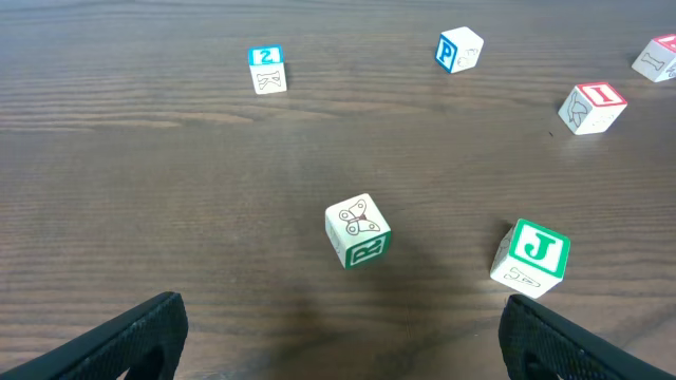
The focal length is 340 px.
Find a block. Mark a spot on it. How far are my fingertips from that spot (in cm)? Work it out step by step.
Where the fingertips would meet: at (336, 312), depth ≈ 9.5 cm
Block: at (357, 228), depth ≈ 19.9 cm
Ahead = object depth - fingertip depth = 19.9 - 9.5 = 10.4 cm
Right of the fingertips ≈ 1.1 cm
Down from the fingertips ≈ -1.2 cm
Total distance = √(ahead² + right² + down²) = √(10.4² + 1.1² + (-1.2)²) = 10.5 cm
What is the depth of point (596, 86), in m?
0.281
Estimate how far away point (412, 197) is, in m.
0.250
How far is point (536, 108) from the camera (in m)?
0.311
